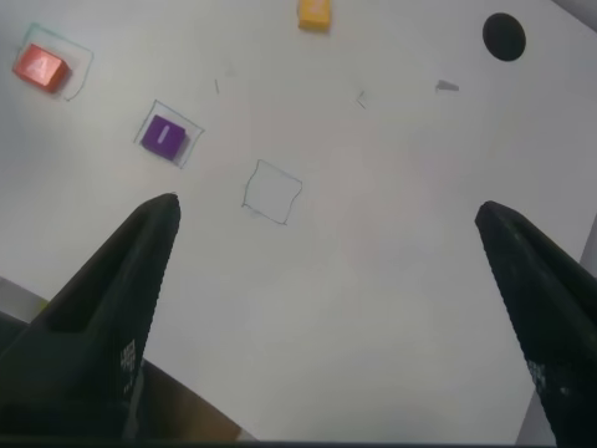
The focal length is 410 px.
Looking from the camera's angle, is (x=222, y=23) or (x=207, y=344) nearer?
(x=207, y=344)

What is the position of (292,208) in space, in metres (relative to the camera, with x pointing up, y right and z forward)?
(0.015, -0.006, 0.401)

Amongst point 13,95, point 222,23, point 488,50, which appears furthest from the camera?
point 488,50

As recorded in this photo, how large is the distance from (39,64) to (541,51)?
53.9 centimetres

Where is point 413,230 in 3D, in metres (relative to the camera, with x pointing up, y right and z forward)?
(-0.007, 0.122, 0.429)

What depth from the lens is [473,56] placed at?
1.518 feet

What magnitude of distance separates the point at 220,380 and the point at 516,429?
1.074ft

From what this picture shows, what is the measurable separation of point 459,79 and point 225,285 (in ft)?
1.125

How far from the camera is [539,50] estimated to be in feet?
1.590

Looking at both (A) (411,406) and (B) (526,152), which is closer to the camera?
(A) (411,406)

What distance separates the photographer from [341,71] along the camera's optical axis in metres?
0.424

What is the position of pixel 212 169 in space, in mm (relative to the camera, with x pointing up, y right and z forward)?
(52, -82, 386)

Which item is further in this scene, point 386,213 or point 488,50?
point 488,50

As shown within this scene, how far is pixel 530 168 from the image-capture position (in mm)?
468

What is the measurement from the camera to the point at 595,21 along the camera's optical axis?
509 millimetres

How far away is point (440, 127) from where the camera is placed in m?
0.446

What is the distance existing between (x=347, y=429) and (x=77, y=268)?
11.68 inches

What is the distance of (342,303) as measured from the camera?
405 mm

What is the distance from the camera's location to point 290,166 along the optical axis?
15.91 inches

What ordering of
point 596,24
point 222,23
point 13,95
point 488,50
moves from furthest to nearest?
point 596,24, point 488,50, point 222,23, point 13,95

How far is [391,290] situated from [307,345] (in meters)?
0.103

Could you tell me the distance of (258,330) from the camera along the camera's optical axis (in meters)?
0.385

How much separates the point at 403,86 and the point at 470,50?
100 mm
